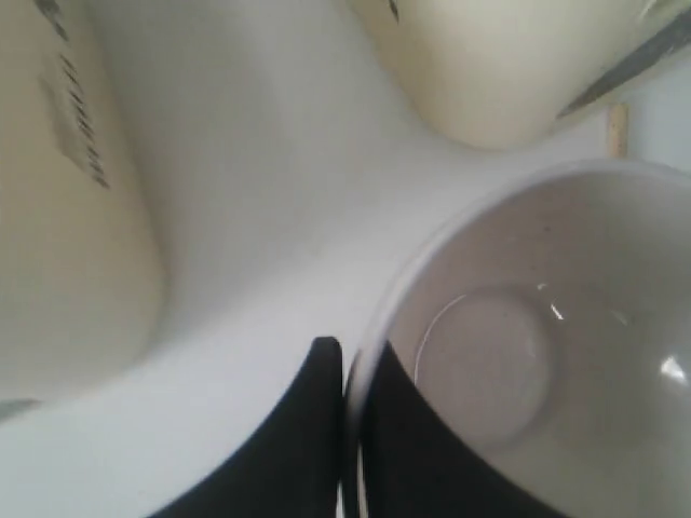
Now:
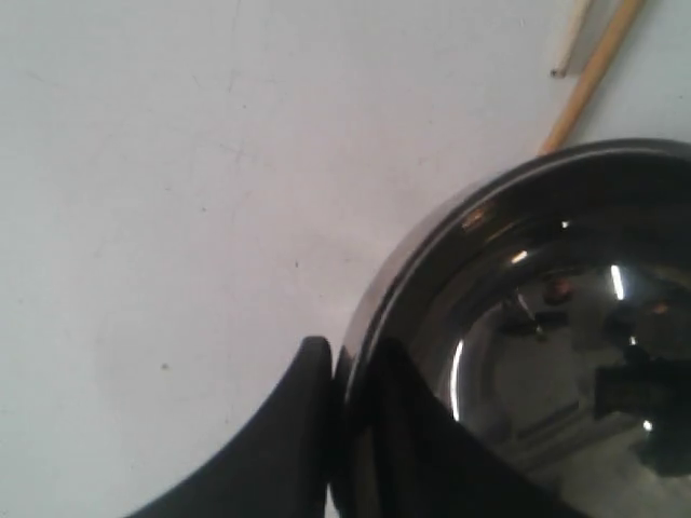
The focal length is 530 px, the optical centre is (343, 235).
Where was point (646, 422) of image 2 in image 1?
out of view
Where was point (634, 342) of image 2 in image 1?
out of view
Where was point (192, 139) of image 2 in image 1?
out of view
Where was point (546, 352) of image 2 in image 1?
out of view
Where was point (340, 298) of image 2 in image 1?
out of view
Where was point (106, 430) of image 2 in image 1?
out of view
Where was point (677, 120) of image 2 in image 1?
out of view
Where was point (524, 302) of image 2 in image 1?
out of view
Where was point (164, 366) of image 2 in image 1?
out of view
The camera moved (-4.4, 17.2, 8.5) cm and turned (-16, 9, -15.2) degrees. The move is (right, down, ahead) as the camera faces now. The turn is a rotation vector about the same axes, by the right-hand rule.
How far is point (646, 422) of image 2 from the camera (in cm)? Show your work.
Match in image 1: out of view, so can't triangulate
Depth ~ 13.1 cm
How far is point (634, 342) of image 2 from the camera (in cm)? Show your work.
Match in image 1: out of view, so can't triangulate
Depth ~ 13.3 cm
